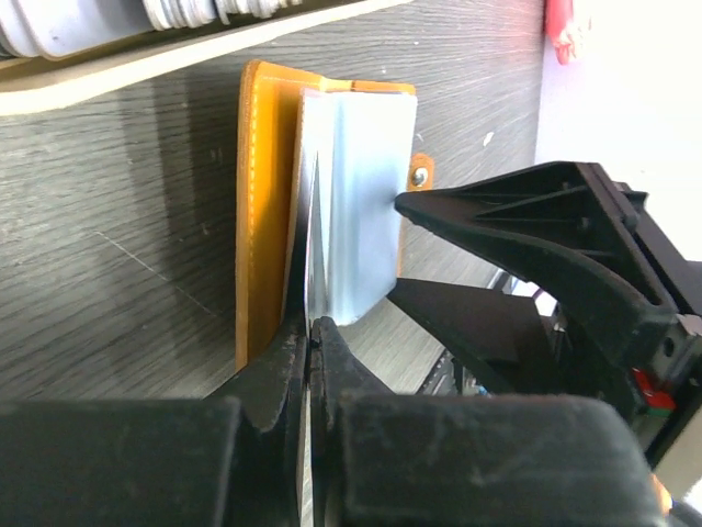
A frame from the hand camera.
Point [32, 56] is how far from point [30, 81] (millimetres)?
11 mm
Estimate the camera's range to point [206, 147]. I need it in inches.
5.3 in
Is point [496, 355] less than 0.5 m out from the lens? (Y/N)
Y
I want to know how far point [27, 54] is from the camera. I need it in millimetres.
73 mm
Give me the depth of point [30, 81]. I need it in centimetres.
6.6 cm
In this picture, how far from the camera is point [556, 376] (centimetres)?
20.7 cm
